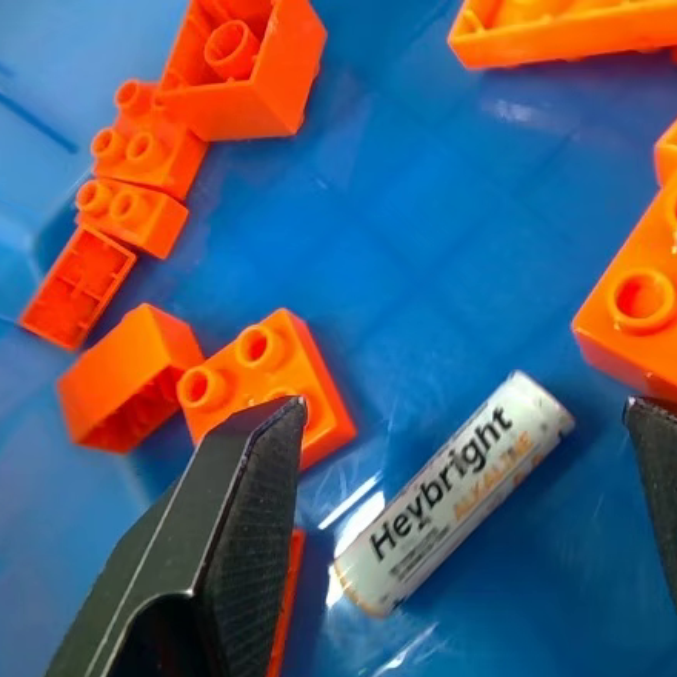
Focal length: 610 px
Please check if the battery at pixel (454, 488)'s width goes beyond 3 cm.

no

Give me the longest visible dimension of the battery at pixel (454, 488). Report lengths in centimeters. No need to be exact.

5 cm

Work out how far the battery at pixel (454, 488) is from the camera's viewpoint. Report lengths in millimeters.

105 mm

